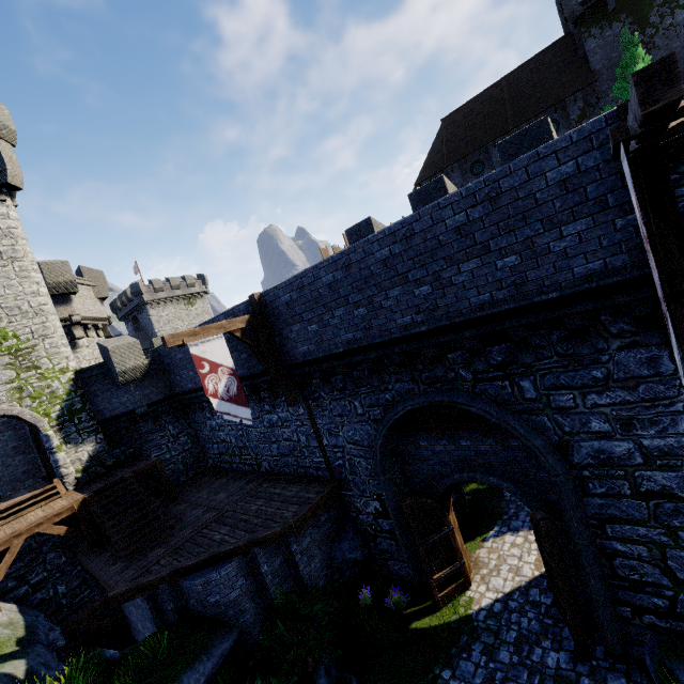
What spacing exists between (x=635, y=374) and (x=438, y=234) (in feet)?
14.8

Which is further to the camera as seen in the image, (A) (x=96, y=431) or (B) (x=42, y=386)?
(A) (x=96, y=431)

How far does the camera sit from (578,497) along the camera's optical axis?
288 inches

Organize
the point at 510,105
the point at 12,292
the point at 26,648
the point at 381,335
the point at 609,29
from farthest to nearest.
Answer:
the point at 510,105 > the point at 609,29 > the point at 12,292 > the point at 26,648 > the point at 381,335

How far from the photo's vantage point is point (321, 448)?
40.4ft

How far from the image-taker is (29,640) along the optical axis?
10.2m

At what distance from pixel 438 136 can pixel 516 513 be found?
35.2 metres

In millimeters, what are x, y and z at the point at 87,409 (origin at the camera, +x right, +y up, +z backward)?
(-11960, -3184, -16047)

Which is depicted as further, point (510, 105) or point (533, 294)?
point (510, 105)

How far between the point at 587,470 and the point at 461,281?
477 cm

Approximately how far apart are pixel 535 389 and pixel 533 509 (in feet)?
12.0

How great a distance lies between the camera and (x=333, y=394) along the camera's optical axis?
11227 millimetres

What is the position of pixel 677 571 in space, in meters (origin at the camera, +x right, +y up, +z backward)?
(6.53, -4.47, -6.67)

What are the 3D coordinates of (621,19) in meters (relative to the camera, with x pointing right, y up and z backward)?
(19.54, 22.52, -23.91)

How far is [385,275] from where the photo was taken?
27.4ft

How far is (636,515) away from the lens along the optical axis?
684 cm

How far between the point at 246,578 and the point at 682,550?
10366 millimetres

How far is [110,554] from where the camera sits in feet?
40.1

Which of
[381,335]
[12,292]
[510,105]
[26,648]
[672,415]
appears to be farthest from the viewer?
[510,105]

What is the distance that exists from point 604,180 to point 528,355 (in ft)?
10.9

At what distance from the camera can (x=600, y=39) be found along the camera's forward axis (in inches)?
976

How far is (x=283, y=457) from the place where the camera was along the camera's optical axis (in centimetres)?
1391

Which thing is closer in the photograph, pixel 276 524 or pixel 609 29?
pixel 276 524
